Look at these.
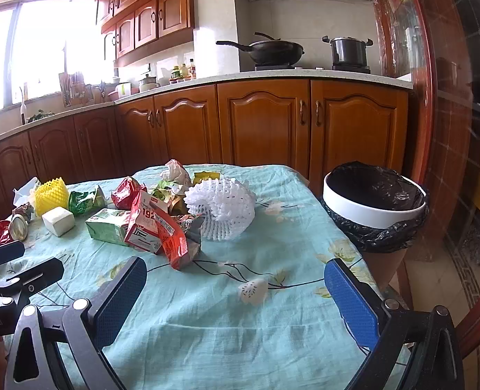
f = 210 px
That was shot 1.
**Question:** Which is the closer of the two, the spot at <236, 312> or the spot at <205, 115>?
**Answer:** the spot at <236, 312>

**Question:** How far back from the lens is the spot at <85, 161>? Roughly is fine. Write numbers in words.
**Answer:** one hundred twenty centimetres

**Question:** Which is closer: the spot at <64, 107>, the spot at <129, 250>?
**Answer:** the spot at <129, 250>

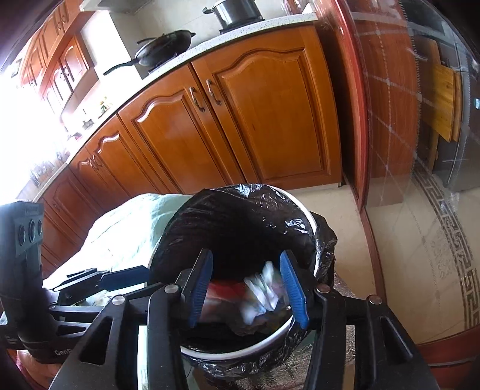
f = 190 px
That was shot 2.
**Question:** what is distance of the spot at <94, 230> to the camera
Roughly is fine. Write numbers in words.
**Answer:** fifty-nine centimetres

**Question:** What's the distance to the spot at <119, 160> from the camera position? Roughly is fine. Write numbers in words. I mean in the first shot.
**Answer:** one hundred forty-seven centimetres

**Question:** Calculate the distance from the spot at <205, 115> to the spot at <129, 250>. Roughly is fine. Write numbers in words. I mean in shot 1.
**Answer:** ninety-six centimetres

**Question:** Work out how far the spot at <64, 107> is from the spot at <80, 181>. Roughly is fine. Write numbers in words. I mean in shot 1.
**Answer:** seventy centimetres

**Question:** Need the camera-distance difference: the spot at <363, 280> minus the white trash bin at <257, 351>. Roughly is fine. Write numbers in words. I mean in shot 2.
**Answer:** forty-two centimetres

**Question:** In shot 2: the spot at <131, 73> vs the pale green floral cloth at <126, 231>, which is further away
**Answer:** the spot at <131, 73>

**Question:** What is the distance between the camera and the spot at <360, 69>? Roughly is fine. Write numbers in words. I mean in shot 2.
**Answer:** thirty-one centimetres

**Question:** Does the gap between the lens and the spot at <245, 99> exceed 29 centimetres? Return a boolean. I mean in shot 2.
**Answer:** true

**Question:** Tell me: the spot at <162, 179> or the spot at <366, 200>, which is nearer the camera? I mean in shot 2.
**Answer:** the spot at <366, 200>

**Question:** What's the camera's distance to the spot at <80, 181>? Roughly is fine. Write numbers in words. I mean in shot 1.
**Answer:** one hundred eighteen centimetres

